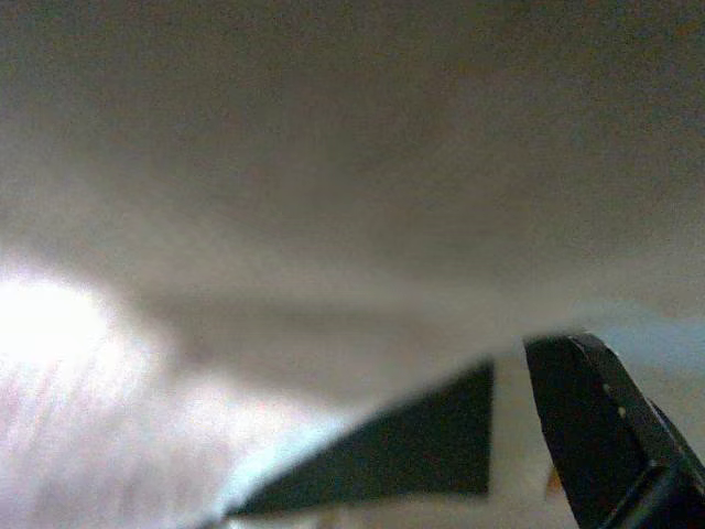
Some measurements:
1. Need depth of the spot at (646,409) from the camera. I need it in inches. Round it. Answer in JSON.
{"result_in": 3}
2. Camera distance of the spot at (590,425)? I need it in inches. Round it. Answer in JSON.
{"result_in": 3}
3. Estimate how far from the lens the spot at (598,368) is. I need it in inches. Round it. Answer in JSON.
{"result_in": 3}
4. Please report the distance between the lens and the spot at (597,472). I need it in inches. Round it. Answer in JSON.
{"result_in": 3}
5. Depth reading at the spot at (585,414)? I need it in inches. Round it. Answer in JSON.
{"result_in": 3}
